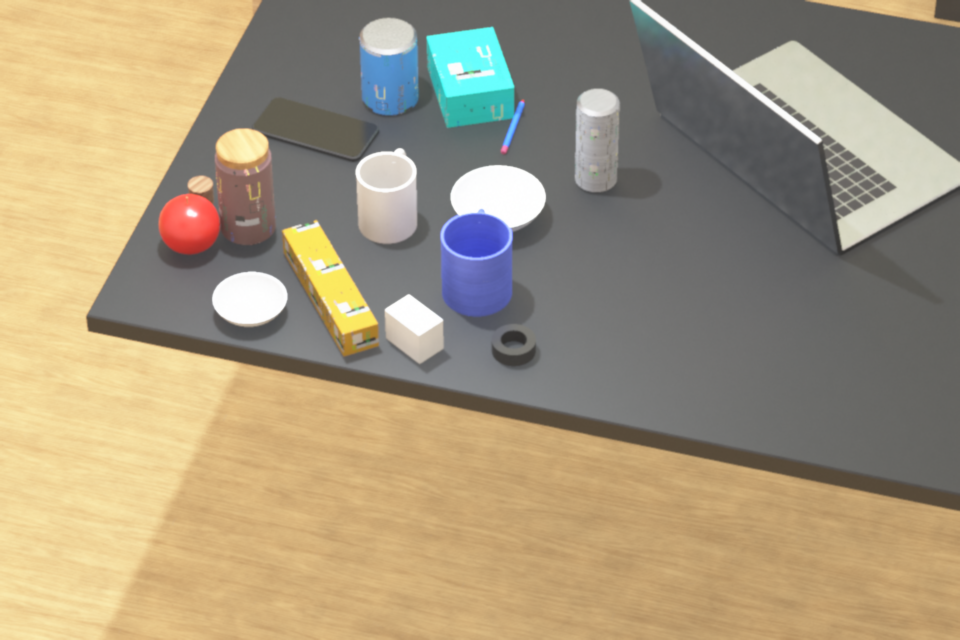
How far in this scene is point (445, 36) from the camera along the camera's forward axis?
159.12 inches

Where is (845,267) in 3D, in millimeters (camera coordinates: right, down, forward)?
(453, -65, 3794)

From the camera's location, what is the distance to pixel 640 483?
4521mm

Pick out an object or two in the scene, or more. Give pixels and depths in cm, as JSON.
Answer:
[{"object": "mug", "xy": [387, 197], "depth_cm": 377.6}]

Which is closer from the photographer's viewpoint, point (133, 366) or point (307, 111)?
point (307, 111)

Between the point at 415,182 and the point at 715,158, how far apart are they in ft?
1.34

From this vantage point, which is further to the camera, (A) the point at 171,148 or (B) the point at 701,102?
(A) the point at 171,148

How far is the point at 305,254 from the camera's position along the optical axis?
147.96 inches

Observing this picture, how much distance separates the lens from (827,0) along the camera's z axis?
210.74 inches

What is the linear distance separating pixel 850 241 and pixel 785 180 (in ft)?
0.38

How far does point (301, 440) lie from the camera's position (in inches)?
180.62

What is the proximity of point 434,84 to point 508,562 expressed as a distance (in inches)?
30.05

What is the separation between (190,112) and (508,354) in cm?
161.8

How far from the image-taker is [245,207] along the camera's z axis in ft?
12.39

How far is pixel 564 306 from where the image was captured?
374.5cm

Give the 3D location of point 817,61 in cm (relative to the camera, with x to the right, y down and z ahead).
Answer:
(44.8, -34.3, 406.7)

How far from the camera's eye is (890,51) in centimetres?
410.0

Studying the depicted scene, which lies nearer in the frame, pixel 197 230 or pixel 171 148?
pixel 197 230
